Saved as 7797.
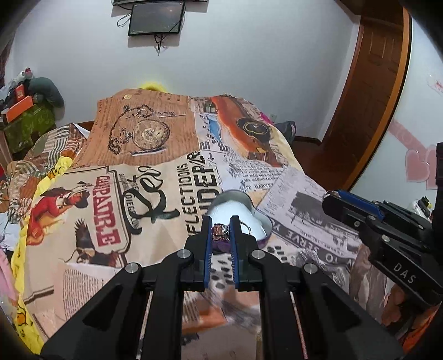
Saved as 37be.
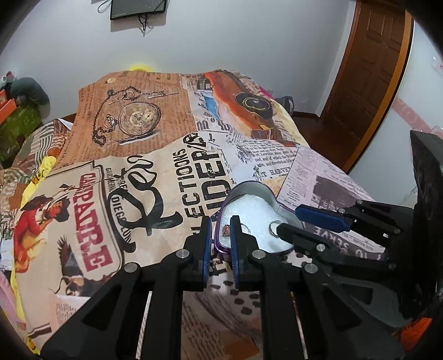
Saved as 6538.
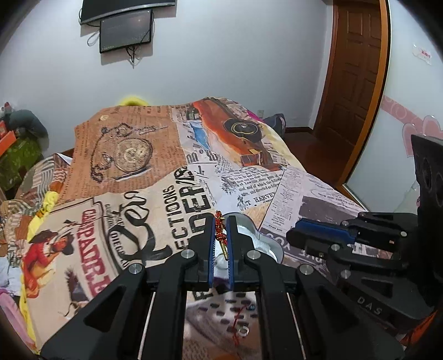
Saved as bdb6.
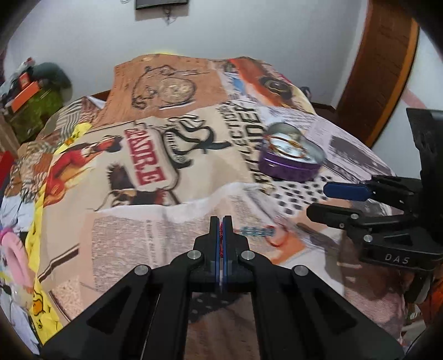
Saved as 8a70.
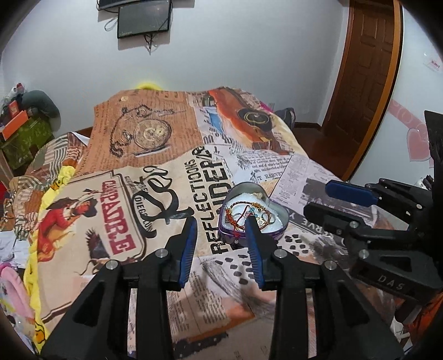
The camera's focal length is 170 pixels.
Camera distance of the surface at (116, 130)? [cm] Around 46.7 cm.
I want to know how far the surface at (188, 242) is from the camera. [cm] Around 9.3 cm.
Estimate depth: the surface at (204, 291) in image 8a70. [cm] Around 15.9 cm.
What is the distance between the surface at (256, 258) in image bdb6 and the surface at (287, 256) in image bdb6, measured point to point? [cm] Around 8.2 cm.
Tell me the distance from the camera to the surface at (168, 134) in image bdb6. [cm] Around 26.6 cm.
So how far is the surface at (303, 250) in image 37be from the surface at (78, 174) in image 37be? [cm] Around 41.3 cm.
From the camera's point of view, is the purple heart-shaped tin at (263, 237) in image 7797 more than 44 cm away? No.
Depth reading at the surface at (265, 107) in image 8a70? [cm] Around 76.3 cm.
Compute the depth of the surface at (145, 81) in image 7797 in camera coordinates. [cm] Around 112.3 cm.
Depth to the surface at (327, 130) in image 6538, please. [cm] Around 170.9 cm.
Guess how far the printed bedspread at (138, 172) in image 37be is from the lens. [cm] Around 25.6 cm.
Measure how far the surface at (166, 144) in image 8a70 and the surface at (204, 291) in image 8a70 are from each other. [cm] Around 43.1 cm.
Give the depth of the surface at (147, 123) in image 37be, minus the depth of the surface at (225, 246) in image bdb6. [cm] 33.4 cm.
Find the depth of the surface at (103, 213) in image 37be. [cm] Around 18.2 cm.
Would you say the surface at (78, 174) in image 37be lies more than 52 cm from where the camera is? No.
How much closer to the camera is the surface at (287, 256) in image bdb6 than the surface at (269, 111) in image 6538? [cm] 154.8 cm.
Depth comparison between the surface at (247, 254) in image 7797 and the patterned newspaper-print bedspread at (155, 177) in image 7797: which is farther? The patterned newspaper-print bedspread at (155, 177) in image 7797.
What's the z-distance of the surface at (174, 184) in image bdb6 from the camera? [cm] Around 20.9 cm.
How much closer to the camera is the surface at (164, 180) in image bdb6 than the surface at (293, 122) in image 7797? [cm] 133.8 cm.
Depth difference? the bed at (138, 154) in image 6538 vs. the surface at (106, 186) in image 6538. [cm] Around 9.1 cm.
